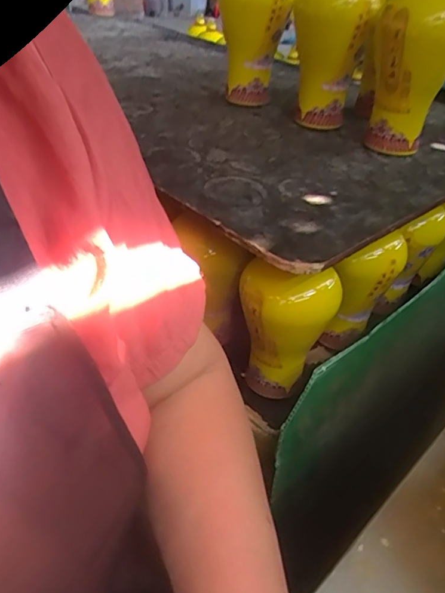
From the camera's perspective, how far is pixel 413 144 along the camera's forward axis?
56.8 centimetres

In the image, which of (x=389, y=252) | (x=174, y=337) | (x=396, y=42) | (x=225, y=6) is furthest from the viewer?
(x=225, y=6)

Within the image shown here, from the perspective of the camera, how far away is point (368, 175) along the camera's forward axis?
0.540 meters

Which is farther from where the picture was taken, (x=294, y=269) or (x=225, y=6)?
(x=225, y=6)

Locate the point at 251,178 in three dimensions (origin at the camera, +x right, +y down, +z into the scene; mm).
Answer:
(31, -125, 508)

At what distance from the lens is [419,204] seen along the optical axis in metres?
0.494

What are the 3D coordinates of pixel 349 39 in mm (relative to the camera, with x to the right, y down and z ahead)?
(145, -291, 551)

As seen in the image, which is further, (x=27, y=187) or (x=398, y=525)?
(x=398, y=525)

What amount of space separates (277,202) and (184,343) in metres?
0.226

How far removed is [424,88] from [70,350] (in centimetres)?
49.5

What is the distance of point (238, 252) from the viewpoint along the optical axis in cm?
53.8

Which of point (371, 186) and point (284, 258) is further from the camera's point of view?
point (371, 186)

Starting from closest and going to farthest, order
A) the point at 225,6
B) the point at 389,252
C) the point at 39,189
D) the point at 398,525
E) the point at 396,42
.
the point at 39,189 → the point at 398,525 → the point at 396,42 → the point at 389,252 → the point at 225,6

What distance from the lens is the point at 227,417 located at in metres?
0.318

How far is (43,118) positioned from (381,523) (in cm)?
36.2

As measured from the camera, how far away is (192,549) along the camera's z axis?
0.245 m

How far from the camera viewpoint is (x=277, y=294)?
1.540ft

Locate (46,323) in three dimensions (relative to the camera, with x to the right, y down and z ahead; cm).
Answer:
(-7.6, 1.2, 20.2)

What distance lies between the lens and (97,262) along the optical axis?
0.680ft

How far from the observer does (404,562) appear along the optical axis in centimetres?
34.2

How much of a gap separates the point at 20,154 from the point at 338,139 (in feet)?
1.628

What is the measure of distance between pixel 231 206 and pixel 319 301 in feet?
0.436

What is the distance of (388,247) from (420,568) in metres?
0.336
